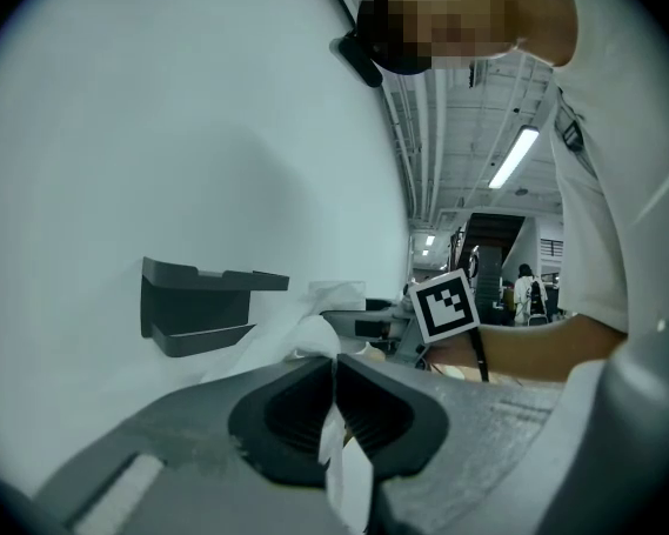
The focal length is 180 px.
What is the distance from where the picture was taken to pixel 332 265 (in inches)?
22.82

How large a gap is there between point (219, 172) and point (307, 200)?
0.771 ft

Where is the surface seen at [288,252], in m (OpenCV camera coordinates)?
(-0.101, -0.034, 0.383)

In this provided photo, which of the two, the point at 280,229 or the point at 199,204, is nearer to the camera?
the point at 199,204

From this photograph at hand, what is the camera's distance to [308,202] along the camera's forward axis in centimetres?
42.9

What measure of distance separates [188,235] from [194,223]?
18 millimetres

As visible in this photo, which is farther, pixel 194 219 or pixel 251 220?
pixel 251 220

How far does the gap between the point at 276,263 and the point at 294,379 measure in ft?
1.01

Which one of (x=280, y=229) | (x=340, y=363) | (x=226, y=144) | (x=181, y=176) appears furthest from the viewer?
(x=280, y=229)

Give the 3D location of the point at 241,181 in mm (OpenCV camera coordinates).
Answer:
(-151, -141, 251)

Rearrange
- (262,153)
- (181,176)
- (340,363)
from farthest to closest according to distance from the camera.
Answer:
(262,153)
(181,176)
(340,363)

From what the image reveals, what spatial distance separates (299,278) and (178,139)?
35.8 cm

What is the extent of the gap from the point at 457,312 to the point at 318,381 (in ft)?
0.50

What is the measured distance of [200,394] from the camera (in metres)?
0.05

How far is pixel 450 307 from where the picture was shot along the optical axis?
0.532 feet

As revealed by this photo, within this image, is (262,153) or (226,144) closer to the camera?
(226,144)

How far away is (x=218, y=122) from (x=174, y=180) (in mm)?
115

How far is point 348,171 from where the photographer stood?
2.067 ft

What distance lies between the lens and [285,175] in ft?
1.11

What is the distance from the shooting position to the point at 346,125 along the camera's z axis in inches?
22.71

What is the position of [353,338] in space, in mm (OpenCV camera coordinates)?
(24, 87, 212)

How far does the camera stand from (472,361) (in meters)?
0.17

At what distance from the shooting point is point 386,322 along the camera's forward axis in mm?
197
